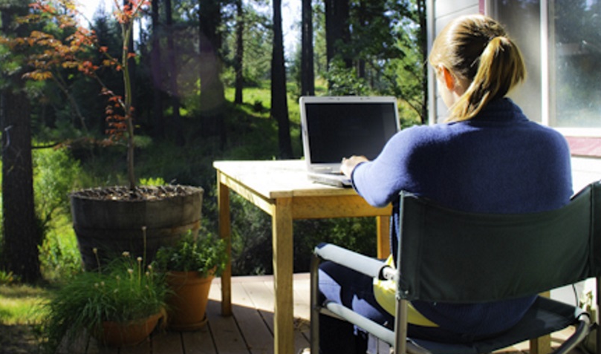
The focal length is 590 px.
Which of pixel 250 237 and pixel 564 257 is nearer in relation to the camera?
pixel 564 257

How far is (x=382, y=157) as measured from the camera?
1.46 meters

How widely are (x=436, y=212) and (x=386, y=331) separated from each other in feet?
1.23

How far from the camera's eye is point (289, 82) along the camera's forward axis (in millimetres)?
24032

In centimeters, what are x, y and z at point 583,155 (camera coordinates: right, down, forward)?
(138, -11, 305)

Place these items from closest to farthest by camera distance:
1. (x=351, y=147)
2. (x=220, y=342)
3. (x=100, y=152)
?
(x=351, y=147) → (x=220, y=342) → (x=100, y=152)

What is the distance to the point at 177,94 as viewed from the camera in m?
16.7

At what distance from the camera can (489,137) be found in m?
1.37

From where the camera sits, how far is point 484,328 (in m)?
1.53

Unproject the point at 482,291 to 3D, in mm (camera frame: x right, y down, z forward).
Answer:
(402, 254, 1374)

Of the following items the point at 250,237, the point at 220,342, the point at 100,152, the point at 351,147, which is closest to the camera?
the point at 351,147

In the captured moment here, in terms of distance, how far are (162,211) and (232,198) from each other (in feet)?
12.7

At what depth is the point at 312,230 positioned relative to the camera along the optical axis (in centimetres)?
631

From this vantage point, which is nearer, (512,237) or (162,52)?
(512,237)

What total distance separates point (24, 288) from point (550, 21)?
5859mm

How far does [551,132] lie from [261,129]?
16.6 metres

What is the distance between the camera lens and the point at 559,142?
1.47 meters

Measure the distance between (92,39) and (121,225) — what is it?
1.90m

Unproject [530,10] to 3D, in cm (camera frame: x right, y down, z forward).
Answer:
(126, -93, 337)

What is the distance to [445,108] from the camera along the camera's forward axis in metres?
4.13

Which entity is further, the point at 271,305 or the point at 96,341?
the point at 271,305

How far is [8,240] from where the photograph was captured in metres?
6.66

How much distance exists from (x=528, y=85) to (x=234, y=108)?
16.7 m
